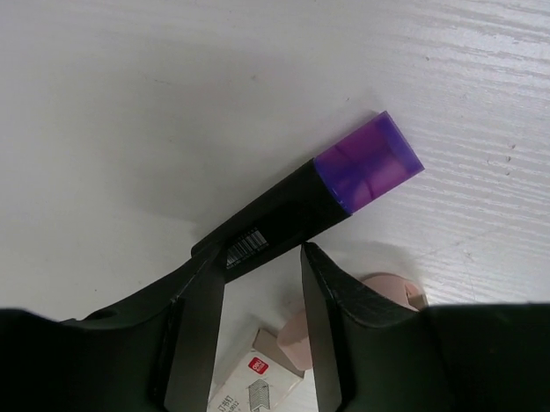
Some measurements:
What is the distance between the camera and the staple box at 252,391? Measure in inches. Depth: 6.8 inches.
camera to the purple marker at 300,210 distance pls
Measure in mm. 136 millimetres, roughly.
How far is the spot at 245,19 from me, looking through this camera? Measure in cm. I'd say 13.0 centimetres.
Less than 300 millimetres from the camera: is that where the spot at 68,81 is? yes
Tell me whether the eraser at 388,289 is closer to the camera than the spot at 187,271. no
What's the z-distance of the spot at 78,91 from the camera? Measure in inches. About 6.1 inches.
